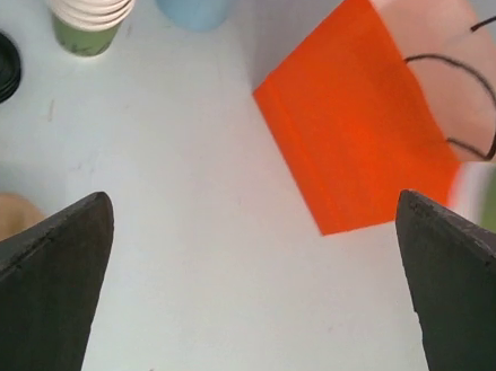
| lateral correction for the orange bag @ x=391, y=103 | right |
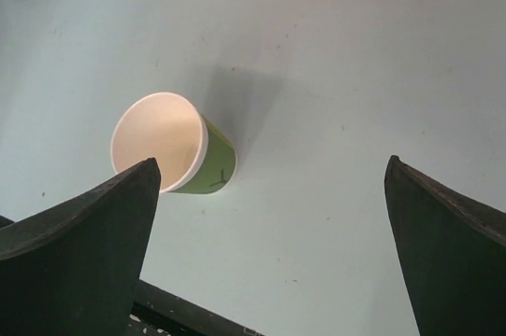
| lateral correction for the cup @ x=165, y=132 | left |
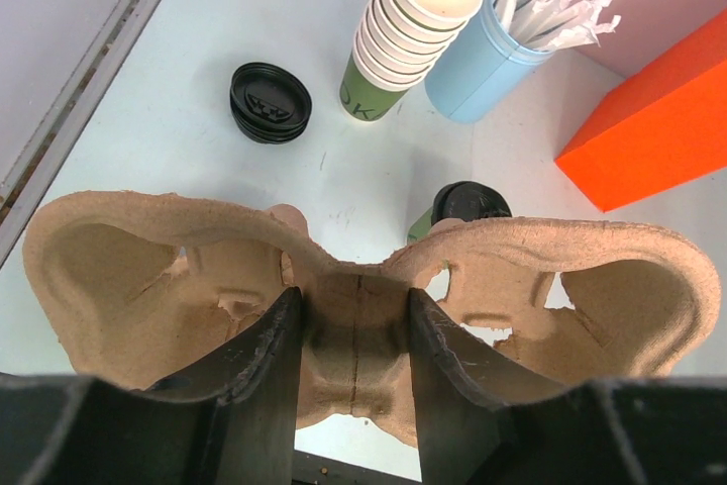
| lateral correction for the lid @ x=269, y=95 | left |
